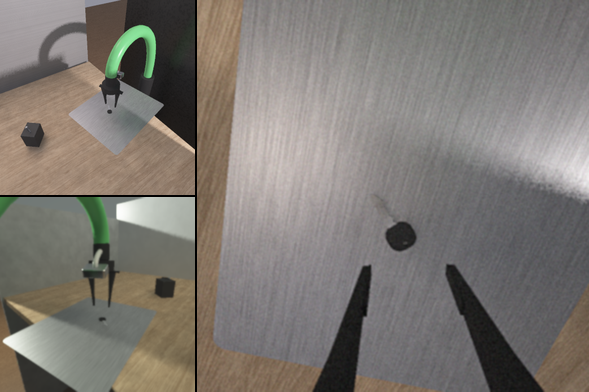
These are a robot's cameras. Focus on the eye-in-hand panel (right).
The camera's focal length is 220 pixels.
Depth of the key at (394,228) from the viewer? Answer in cm. Tell me briefly.

About 18.6cm.

Depth of the point at (491,175) from the viewer? Answer in cm. Tell me briefly.

About 17.8cm.

Depth of the point at (395,255) from the viewer? Answer in cm. Tell me briefly.

About 19.6cm.

Depth of the point at (340,188) from the viewer? Answer in cm. Tell me briefly.

About 17.9cm.

Depth of the point at (307,246) from the viewer? Answer in cm. Tell me briefly.

About 19.2cm.

